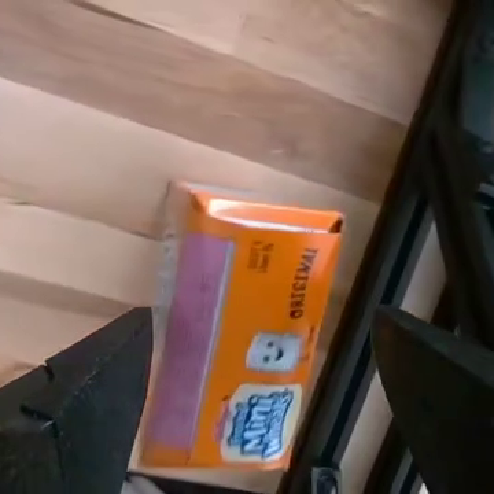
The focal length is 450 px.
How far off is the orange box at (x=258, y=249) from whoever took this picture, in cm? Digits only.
10.9
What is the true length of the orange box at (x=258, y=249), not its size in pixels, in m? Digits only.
0.068
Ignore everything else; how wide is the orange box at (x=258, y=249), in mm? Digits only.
39
